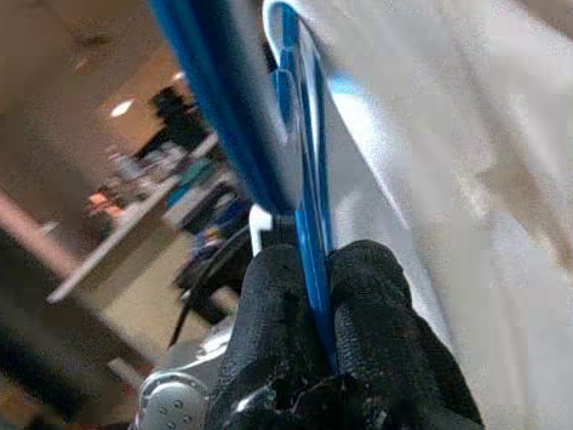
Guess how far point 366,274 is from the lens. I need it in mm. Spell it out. seventy-nine millimetres
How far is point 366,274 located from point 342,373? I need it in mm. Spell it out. twenty millimetres
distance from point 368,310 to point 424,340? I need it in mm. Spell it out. nine millimetres
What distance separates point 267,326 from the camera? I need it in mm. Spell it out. seventy millimetres
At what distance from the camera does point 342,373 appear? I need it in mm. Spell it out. sixty-three millimetres
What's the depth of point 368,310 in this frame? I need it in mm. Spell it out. seventy millimetres
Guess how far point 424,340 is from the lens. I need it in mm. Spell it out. sixty-seven millimetres
